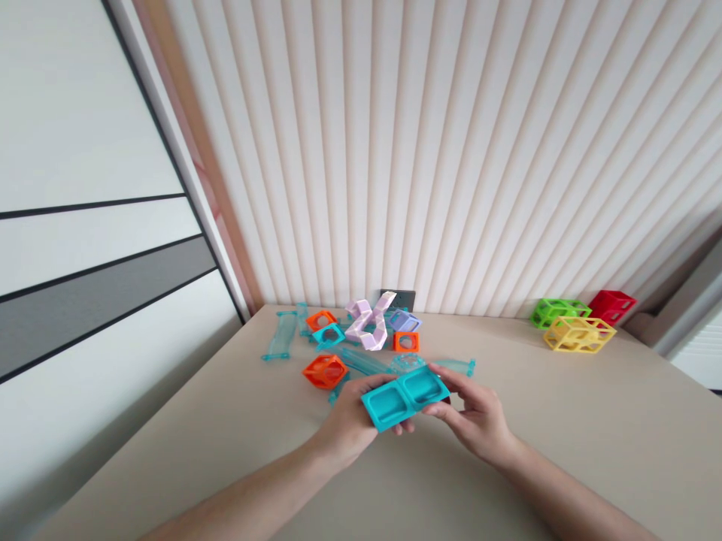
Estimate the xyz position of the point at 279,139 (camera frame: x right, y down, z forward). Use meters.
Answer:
(-0.136, -0.292, 0.398)

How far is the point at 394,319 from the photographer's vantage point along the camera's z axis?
49.7cm

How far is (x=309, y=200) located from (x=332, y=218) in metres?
0.061

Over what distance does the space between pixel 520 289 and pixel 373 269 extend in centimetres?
36.2

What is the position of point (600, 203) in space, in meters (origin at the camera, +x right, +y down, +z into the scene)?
(0.441, -0.164, 0.376)

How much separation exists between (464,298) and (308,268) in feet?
1.315

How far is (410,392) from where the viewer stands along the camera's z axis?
27.0 centimetres

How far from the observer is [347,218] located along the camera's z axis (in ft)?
1.570

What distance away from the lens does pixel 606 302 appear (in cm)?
49.0

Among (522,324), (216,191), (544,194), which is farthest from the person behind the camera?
(522,324)

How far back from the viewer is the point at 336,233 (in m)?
0.507

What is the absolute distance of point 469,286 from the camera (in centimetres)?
54.5

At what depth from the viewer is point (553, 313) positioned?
51.1cm

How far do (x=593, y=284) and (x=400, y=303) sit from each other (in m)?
0.458

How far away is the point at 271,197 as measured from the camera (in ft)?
1.553

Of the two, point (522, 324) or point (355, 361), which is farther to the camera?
point (522, 324)

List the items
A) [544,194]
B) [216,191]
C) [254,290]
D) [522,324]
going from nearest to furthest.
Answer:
[544,194] → [216,191] → [522,324] → [254,290]

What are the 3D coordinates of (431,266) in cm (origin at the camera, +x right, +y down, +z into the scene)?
(16.4, -1.2, 52.6)

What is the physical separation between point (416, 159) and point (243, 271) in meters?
0.524

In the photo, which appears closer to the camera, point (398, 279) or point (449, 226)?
point (449, 226)

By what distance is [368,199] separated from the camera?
442 mm

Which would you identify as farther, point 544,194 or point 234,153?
point 234,153

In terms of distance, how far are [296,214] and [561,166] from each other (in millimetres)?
496
